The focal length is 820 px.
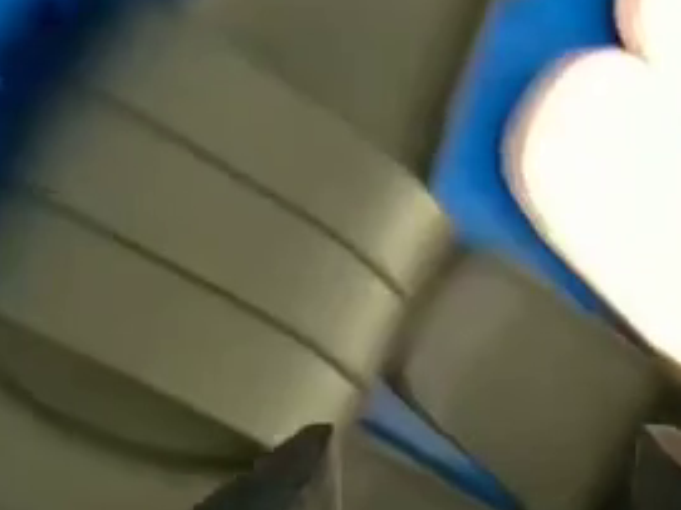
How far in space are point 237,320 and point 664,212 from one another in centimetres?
23.3

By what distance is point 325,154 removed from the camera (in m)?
0.207

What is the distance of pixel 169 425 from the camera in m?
0.204

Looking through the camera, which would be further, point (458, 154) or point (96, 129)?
point (458, 154)

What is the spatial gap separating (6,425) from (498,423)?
0.194m

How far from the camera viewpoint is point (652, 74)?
0.350 m

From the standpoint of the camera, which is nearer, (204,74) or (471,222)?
(204,74)

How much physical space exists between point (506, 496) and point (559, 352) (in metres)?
0.065

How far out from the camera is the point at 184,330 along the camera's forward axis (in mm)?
196

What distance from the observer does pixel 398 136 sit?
9.92 inches

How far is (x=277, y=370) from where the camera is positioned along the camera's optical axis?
0.202 metres

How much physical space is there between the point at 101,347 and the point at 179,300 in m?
0.020

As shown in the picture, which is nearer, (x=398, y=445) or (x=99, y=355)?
(x=99, y=355)

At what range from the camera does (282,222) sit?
0.204 m

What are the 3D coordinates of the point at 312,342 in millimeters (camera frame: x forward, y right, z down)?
(205, -6, 22)

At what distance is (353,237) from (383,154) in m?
0.023

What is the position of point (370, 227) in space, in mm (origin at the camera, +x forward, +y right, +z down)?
(209, 8, -7)

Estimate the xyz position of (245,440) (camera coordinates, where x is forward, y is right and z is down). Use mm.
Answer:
(203, -23, 46)

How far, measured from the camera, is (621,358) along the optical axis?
35.0cm

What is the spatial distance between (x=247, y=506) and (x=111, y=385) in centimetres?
12.5

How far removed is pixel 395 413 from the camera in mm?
326
